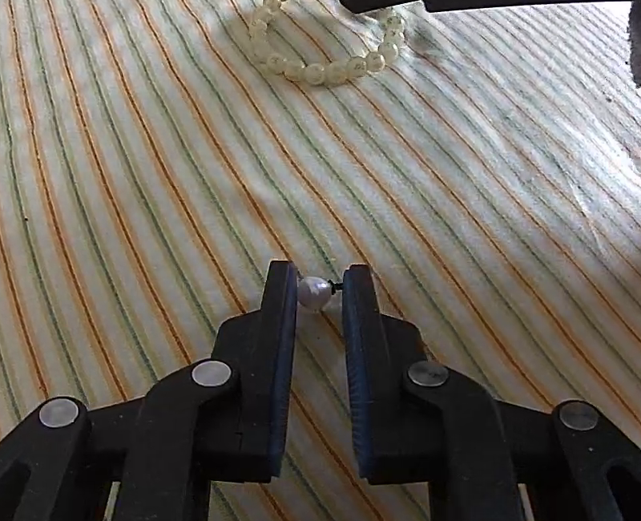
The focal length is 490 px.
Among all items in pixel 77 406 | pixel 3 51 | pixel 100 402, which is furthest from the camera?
pixel 3 51

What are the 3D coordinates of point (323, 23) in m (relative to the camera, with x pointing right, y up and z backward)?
(0.001, 0.096, -0.186)

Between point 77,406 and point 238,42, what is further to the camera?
point 238,42

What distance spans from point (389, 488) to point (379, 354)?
43mm

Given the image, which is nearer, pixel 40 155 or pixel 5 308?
pixel 5 308

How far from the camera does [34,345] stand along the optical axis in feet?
0.374

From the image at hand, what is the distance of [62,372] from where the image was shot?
0.113 metres

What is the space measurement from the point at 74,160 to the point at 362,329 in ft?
0.350

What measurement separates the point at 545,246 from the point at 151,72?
149mm

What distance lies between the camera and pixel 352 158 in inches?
6.10

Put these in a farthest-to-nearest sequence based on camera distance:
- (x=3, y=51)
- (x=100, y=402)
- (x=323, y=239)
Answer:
(x=3, y=51), (x=323, y=239), (x=100, y=402)

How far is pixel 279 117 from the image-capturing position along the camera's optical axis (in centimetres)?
16.0

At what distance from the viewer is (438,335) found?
130 mm

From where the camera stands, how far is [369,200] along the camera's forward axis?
0.148 meters

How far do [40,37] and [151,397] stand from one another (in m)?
0.169

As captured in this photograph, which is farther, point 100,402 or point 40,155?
point 40,155

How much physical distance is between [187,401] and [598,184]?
0.515 feet

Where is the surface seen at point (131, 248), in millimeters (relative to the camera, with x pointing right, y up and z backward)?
(-52, 2, -131)

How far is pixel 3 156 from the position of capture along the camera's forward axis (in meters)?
0.139

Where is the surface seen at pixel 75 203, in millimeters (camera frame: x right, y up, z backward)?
(-73, 14, -135)

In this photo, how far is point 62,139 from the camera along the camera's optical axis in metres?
0.145

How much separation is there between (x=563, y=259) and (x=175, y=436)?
0.125 metres

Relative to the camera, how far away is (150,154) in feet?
0.480
